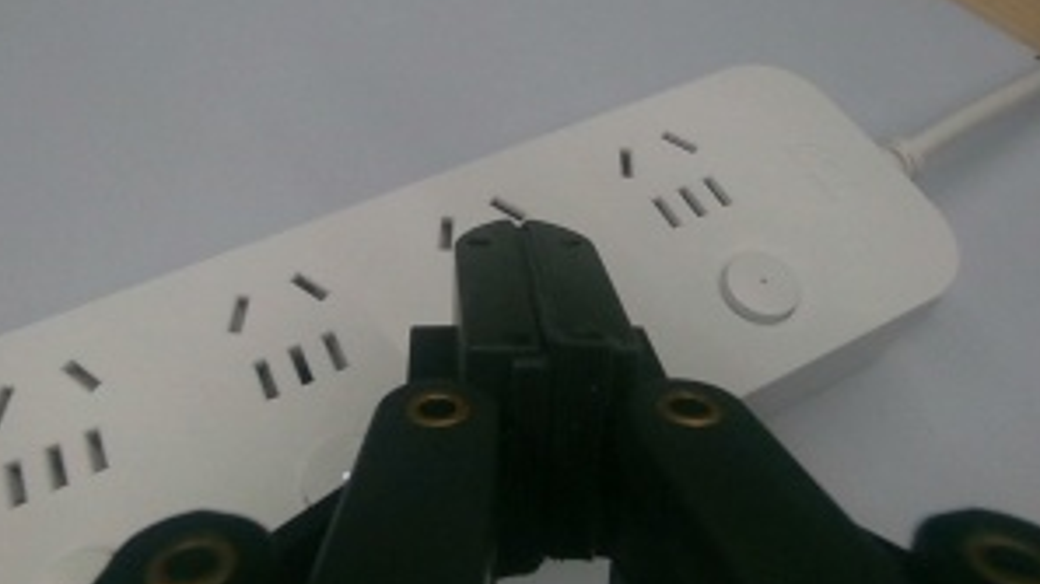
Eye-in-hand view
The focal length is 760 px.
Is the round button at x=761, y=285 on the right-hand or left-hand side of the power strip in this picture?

right

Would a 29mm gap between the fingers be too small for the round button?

No

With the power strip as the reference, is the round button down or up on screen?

up

